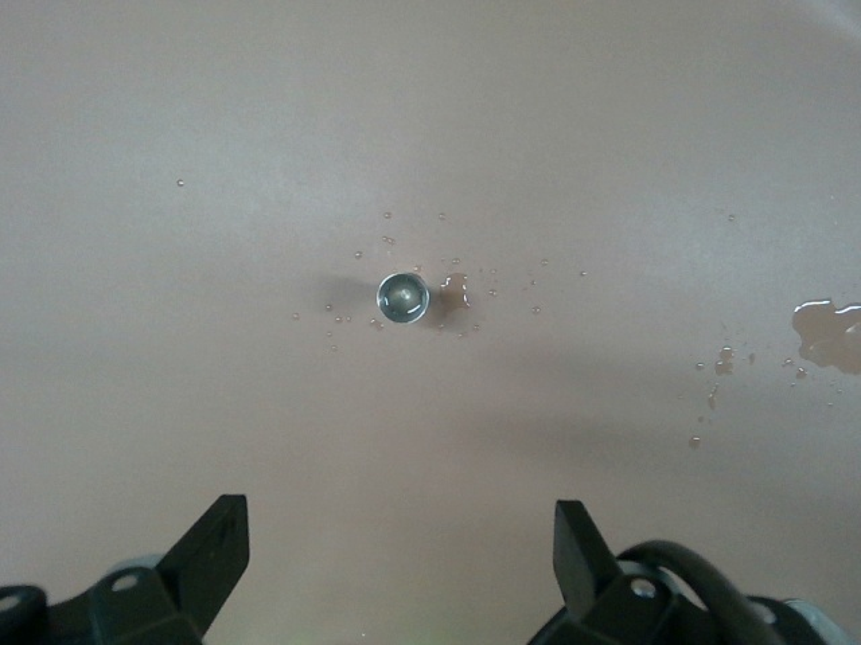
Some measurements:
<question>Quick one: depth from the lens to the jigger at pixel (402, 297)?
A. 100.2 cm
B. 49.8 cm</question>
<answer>B</answer>
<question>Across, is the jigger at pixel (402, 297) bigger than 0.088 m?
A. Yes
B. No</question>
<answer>B</answer>
